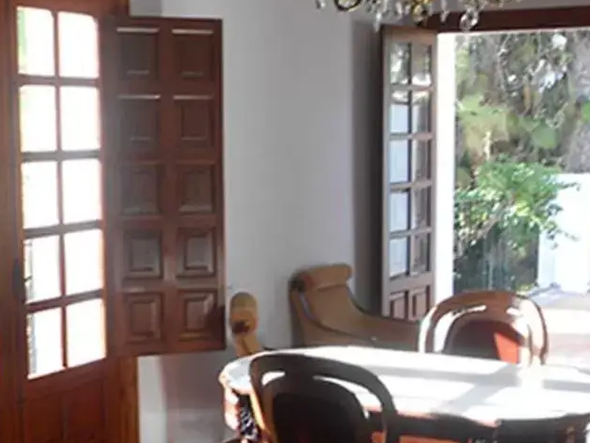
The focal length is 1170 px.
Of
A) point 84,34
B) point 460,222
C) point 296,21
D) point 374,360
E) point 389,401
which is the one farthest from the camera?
point 460,222

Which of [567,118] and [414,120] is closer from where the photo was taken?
[414,120]

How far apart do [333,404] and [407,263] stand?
14.2 ft

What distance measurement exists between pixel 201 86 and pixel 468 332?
1.58 metres

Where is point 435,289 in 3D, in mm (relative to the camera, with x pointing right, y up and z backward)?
(934, -452, -7762)

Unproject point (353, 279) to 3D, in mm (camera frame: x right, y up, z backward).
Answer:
(347, -343, -6945)

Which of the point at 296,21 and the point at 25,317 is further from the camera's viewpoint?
the point at 296,21

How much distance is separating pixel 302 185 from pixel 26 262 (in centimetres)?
216

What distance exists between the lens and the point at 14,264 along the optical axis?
14.2 ft

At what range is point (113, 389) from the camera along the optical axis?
4.95 m

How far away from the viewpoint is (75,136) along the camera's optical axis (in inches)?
186

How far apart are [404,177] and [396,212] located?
231 millimetres

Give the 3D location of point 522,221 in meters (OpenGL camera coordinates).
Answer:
(2.18, 0.00, -11.22)

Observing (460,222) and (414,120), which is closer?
(414,120)

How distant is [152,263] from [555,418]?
2266 mm

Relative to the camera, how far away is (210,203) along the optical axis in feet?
16.6

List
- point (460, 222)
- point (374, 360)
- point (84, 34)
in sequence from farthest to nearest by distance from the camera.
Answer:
point (460, 222)
point (84, 34)
point (374, 360)

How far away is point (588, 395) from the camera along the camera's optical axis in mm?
3428

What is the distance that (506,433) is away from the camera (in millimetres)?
3155

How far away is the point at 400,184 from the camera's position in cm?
713

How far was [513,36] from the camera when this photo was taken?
1143 centimetres

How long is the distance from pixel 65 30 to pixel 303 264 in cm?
216

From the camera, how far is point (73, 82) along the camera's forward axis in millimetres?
4675
